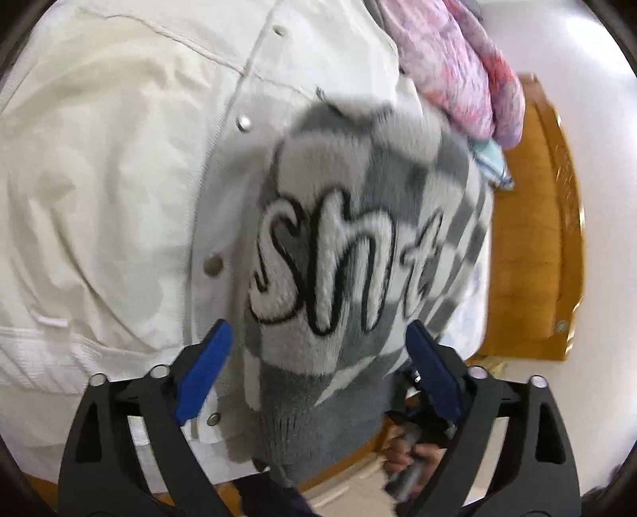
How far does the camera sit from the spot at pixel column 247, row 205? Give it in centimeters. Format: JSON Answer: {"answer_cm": 18.6}
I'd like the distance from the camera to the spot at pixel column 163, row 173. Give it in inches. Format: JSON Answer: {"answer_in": 5.3}
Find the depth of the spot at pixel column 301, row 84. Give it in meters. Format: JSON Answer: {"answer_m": 0.206}
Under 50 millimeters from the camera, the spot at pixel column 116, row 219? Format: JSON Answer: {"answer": false}
